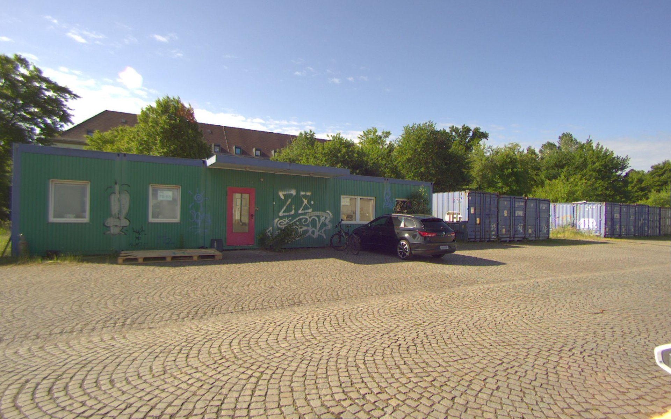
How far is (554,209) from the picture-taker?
28.4m

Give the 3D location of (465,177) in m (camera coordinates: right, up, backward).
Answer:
(16.55, 4.29, -44.69)

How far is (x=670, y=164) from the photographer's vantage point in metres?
73.5

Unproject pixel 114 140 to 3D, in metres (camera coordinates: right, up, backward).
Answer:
(-27.77, 8.50, -42.72)

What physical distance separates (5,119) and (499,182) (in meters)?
55.7

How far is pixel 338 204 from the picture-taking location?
14584 millimetres

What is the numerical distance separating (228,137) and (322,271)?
69325 millimetres

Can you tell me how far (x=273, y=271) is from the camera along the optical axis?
8431mm

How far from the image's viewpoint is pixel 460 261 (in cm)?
1093

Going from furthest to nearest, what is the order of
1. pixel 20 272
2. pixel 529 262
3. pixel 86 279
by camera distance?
pixel 529 262 > pixel 20 272 > pixel 86 279

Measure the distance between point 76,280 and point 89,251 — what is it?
3791 mm

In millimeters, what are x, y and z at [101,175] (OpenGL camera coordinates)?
(-7028, 1039, -10231)

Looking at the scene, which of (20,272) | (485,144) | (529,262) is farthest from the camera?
(485,144)

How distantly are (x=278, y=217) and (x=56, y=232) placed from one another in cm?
662

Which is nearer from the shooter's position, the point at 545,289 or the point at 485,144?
the point at 545,289

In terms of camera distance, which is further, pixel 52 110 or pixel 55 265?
pixel 52 110

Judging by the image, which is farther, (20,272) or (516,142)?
(516,142)

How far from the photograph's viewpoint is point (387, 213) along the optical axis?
628 inches

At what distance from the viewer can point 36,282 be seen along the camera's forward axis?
21.8 feet

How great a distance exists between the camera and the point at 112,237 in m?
10.3

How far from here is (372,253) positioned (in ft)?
40.3

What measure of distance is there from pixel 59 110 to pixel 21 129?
13.0ft

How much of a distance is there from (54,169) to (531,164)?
2891 inches
